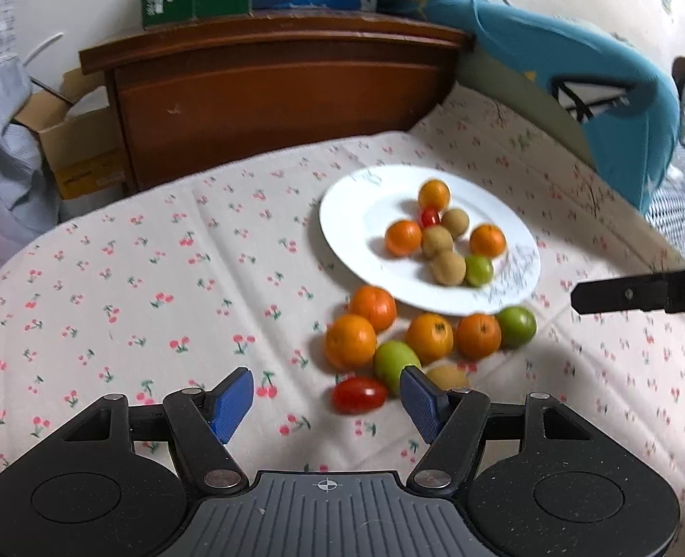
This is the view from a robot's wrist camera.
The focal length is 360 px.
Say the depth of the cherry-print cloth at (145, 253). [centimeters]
27.1 centimeters.
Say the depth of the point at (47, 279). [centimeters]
23.7 centimeters.
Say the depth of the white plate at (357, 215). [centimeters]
31.9 centimeters.
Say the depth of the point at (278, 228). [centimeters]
30.6 centimeters.
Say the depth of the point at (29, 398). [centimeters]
16.3 centimeters.
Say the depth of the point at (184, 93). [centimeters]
33.0 centimeters.
